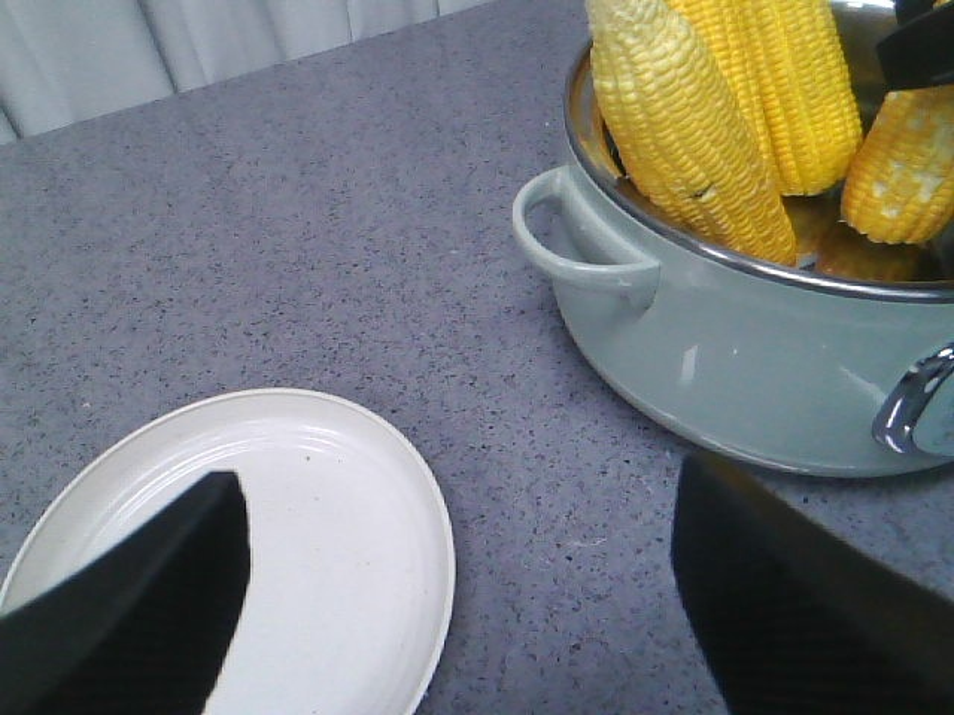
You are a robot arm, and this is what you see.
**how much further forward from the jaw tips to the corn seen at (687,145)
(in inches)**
6.9 in

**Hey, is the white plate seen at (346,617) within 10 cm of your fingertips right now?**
No

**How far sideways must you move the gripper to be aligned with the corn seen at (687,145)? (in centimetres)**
Right 8.6 cm

